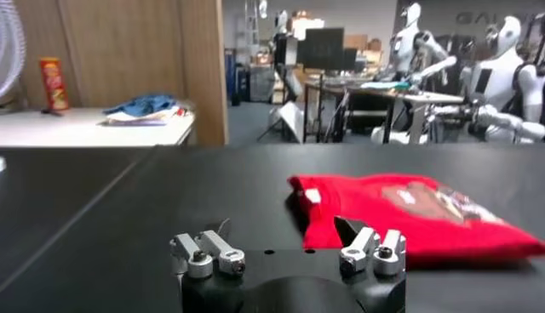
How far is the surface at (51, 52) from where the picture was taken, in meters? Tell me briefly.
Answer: The depth of the surface at (51, 52) is 1.22 meters.
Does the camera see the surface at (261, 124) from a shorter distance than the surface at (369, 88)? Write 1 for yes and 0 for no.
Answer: 0
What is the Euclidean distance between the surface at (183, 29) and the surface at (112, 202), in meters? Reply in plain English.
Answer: Straight-line distance, the surface at (183, 29) to the surface at (112, 202): 1.13 meters.
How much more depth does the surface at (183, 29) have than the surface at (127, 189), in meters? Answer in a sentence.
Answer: Behind the surface at (127, 189), at a greater camera distance, sits the surface at (183, 29), by 0.84 meters.
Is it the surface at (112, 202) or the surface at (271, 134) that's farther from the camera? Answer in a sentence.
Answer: From the camera's viewpoint, the farther of the surface at (112, 202) and the surface at (271, 134) is the surface at (271, 134).
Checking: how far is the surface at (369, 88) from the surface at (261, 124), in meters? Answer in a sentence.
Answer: The actual distance between the surface at (369, 88) and the surface at (261, 124) is close to 2.43 meters.
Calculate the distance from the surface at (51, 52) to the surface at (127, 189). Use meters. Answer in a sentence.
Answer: Measured in 3D, the distance from the surface at (51, 52) to the surface at (127, 189) is 1.16 meters.
